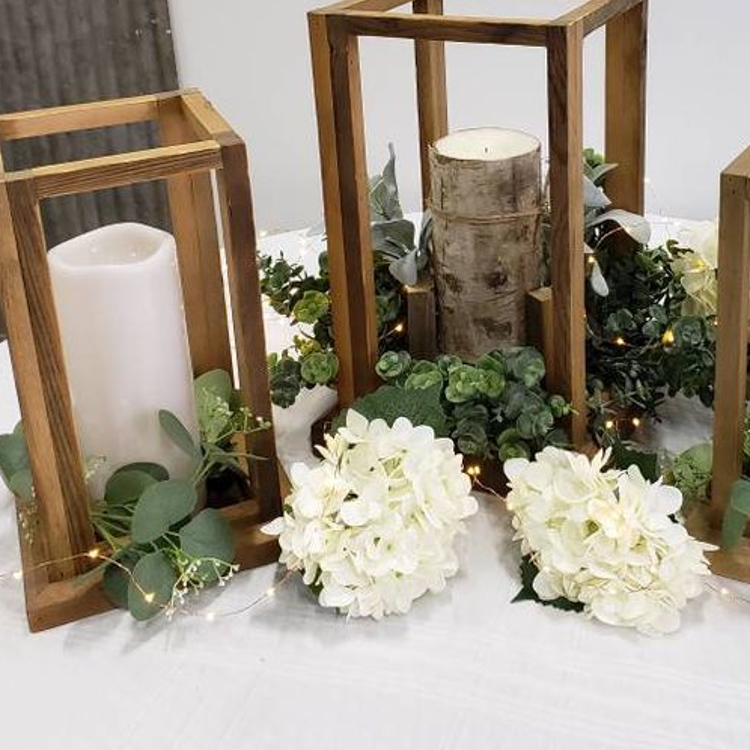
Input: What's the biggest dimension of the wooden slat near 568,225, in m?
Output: My estimate is 0.288 metres.
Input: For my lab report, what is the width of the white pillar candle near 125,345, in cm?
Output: Close to 7.9 centimetres.
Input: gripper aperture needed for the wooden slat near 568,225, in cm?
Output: Approximately 2.1 centimetres.
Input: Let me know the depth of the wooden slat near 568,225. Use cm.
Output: The depth is 99.7 centimetres.
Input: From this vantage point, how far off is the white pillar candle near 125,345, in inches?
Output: Roughly 37.2 inches.
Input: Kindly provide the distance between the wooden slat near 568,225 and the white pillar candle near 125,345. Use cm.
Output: Close to 30.3 centimetres.
